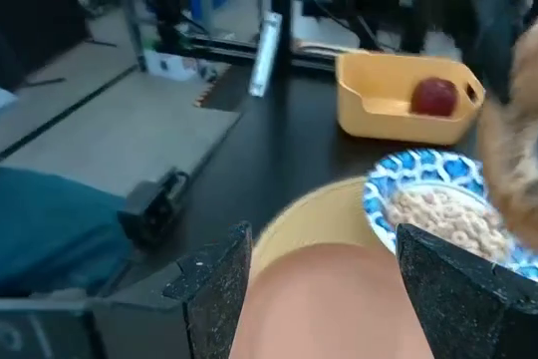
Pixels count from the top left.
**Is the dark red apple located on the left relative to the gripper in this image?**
No.

